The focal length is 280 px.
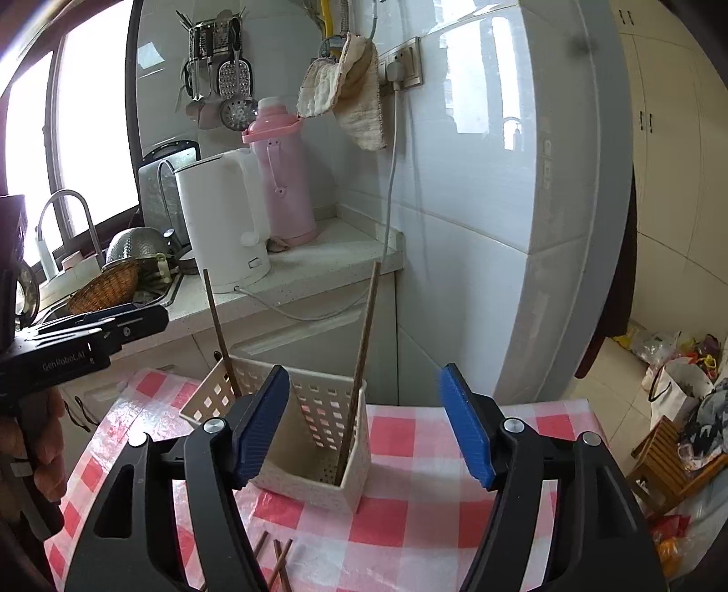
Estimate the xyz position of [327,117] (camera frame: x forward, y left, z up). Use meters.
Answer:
(0.692, 0.112, 0.538)

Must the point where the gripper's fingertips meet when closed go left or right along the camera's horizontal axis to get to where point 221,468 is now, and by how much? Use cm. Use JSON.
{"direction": "left", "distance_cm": 4.0}

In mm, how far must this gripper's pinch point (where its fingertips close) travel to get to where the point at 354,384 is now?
87

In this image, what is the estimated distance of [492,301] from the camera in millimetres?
365

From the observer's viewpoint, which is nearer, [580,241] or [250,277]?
[580,241]

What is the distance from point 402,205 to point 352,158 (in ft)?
0.78

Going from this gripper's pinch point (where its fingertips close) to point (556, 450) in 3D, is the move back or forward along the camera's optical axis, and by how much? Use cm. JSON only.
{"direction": "back", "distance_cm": 6.8}

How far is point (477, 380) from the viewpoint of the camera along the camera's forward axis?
442mm

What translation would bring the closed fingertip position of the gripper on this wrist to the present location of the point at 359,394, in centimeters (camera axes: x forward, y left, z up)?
(8.1, 0.6, -3.5)

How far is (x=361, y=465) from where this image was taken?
0.23 metres

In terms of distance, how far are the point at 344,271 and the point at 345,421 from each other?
1.056 ft

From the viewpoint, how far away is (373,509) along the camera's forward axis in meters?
0.24

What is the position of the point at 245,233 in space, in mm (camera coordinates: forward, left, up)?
(453, 211, 119)

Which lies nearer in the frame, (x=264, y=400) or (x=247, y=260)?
(x=264, y=400)

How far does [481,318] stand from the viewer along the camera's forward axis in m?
0.40

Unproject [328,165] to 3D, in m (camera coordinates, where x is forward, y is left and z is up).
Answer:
(0.773, 0.113, 0.406)

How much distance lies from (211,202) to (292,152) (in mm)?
235

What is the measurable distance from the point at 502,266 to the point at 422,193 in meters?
0.19

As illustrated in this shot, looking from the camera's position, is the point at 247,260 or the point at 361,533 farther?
the point at 247,260

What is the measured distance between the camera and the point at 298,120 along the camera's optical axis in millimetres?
495

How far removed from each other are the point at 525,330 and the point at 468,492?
23.5cm

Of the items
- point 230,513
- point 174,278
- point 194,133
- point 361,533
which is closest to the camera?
point 230,513

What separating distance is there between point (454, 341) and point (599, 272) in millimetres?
294

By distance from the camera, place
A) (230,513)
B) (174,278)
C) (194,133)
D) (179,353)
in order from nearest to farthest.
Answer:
(230,513), (179,353), (174,278), (194,133)

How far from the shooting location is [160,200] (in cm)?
71.9

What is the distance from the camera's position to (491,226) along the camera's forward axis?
1.066 feet

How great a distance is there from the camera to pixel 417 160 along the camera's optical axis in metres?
0.41
